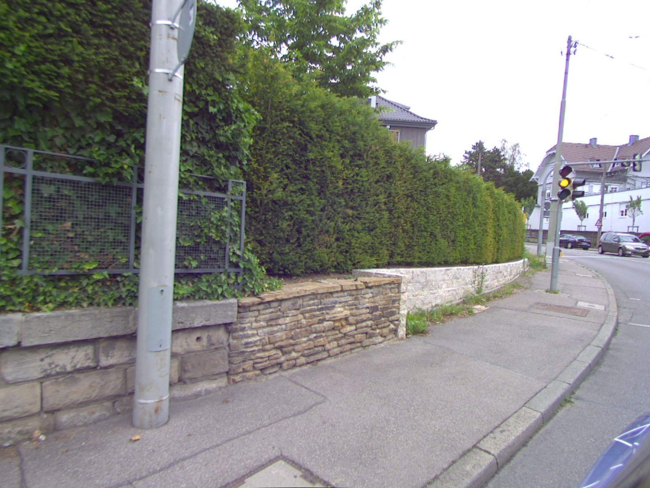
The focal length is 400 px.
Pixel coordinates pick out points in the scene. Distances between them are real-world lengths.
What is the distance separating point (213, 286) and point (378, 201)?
3.88 metres

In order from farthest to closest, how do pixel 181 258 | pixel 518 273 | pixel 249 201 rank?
1. pixel 518 273
2. pixel 249 201
3. pixel 181 258

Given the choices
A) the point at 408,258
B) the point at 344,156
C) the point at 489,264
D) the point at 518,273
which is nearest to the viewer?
the point at 344,156

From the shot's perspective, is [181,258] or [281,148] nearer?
[181,258]

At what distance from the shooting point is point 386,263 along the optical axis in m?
6.85

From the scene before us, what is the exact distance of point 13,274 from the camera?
2483mm

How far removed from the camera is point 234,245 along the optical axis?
4.28 m

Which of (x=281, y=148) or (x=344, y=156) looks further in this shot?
(x=344, y=156)

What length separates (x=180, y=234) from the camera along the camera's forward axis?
3270 millimetres

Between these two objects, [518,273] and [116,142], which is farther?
[518,273]

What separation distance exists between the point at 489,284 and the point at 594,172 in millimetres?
60553

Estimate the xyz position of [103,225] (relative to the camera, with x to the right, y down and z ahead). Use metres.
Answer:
(-1.68, -0.13, 2.98)

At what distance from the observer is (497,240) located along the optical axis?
40.2 ft

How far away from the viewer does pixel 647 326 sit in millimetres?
7506

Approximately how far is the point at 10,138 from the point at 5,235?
637 mm

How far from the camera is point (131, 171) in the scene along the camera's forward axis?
295 centimetres

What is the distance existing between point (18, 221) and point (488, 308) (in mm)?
7583

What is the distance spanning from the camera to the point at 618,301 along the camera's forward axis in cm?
1015

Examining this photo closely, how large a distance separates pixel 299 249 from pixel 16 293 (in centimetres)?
302

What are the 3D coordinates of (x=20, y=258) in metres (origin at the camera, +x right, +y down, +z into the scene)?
(-2.03, 0.09, 2.58)

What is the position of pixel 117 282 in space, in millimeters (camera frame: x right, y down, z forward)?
(-1585, 283, 2995)

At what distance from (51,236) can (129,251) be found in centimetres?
51

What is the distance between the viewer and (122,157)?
298 centimetres
